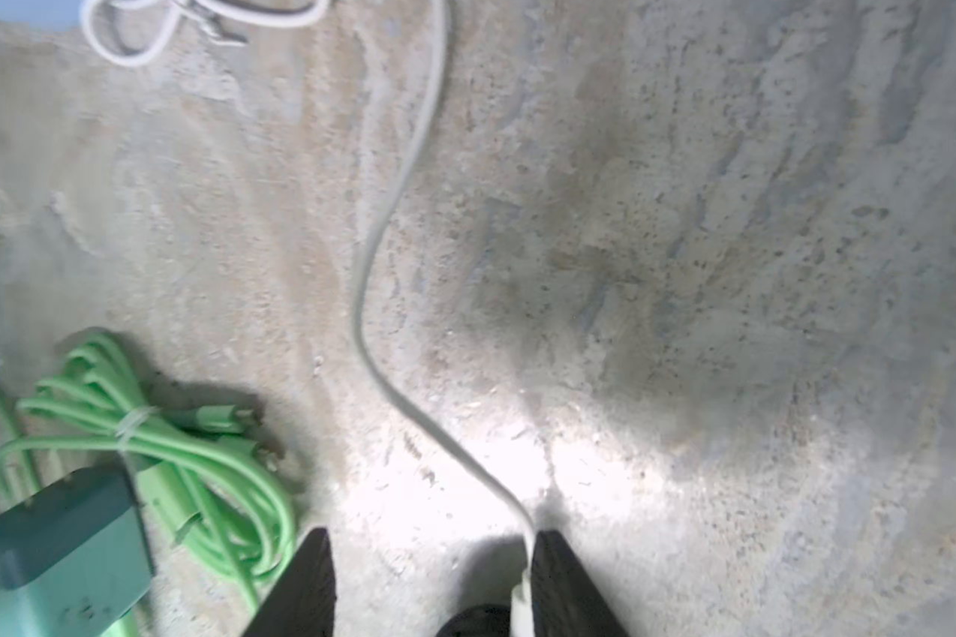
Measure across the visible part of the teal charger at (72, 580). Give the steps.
Physical size ≈ 5.0 cm
Edge pixels: (27, 500), (102, 632)
Apparent size = √((102 − 27)² + (632 − 500)²) = 152 px
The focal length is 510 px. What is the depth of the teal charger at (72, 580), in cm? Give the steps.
Distance from the camera = focal length × physical size / apparent size = 510 × 5.0 / 152 = 16.8 cm
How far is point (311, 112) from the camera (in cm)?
13.9
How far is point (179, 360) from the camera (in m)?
0.172
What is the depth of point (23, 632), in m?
0.157
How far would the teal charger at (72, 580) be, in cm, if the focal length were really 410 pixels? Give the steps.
Distance from the camera = focal length × physical size / apparent size = 410 × 5.0 / 152 = 13.5 cm
